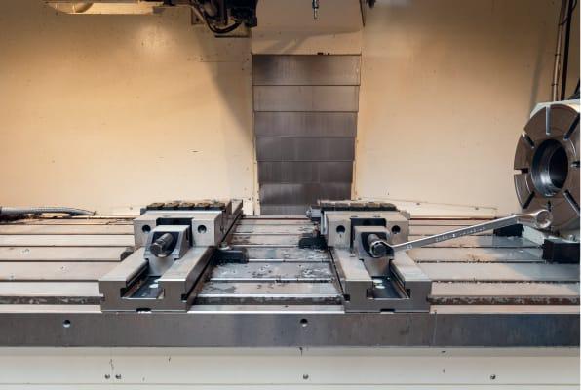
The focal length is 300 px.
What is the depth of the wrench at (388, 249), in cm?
58.4
